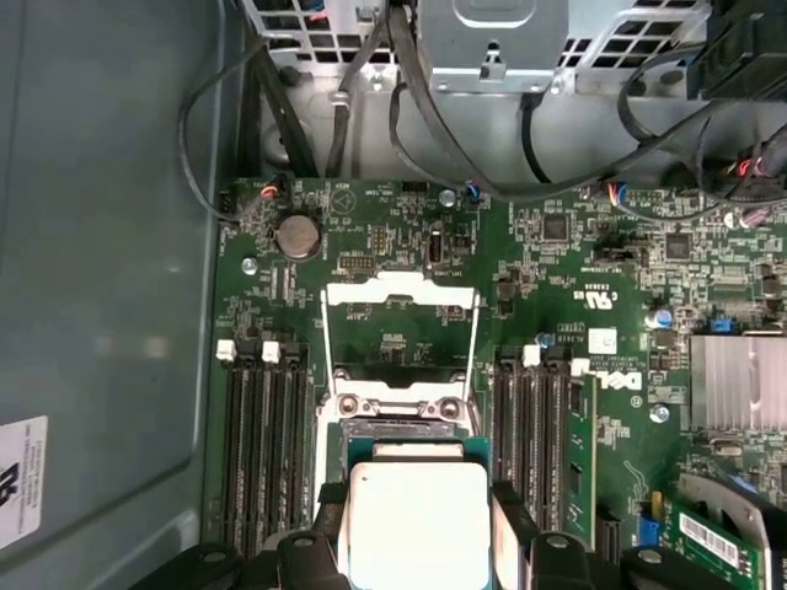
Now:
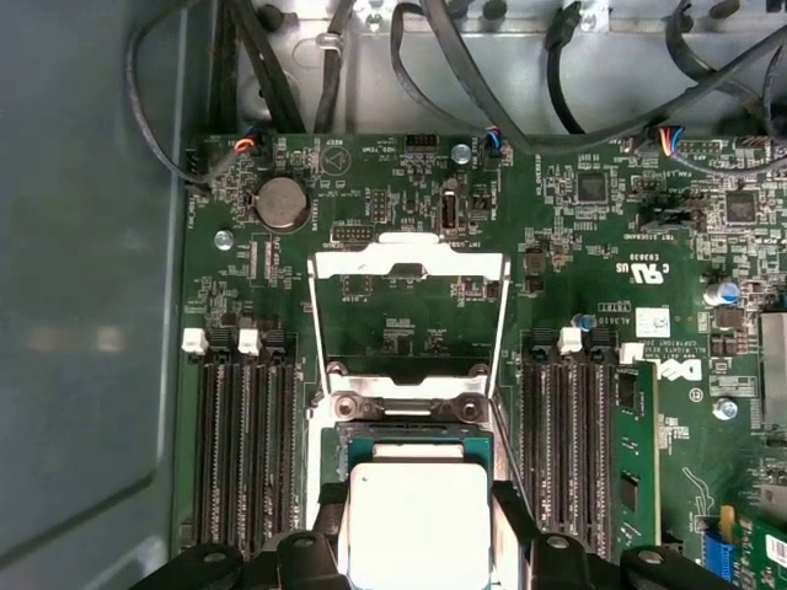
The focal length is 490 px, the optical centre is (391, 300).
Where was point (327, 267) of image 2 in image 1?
[336, 296]
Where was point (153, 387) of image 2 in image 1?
[191, 387]
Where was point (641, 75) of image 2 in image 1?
[601, 132]
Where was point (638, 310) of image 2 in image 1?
[591, 330]
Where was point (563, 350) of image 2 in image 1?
[526, 364]
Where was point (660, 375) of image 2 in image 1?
[607, 385]
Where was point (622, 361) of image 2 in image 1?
[573, 373]
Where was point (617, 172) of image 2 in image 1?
[577, 215]
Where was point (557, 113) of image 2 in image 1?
[529, 163]
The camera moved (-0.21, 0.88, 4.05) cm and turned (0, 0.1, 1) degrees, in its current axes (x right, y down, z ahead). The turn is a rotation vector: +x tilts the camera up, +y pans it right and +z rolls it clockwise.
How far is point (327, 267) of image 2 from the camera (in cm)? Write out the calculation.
Same point in image 1: (336, 296)
Lens distortion: small
Corrected for the turn = (336, 296) rotated by (0, -0.1, -1) degrees = (335, 297)
Disparity in y = 297 - 267 = 30 px
Pixels from centre = 297 - 300 = -3 px
Depth = (focal length * move down - pixels from centre * move ahead) / disparity = (490 * 0.88 - (-3) * 4.05) / 30 = (431.2 - (-12.15)) / 30 = 443.35 / 30 = 14.8 cm
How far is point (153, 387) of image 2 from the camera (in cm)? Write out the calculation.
Same point in image 1: (191, 387)
Lens distortion: small
Corrected for the turn = (191, 387) rotated by (0, -0.1, -1) degrees = (192, 391)
Disparity in x = 192 - 153 = 39 px
Pixels from centre = 192 - 391 = -199 px
Depth = (focal length * move right - pixels from centre * move ahead) / disparity = (490 * (-0.21) - (-199) * 4.05) / 39 = (-102.9 - (-805.95)) / 39 = 703.05 / 39 = 18.0 cm
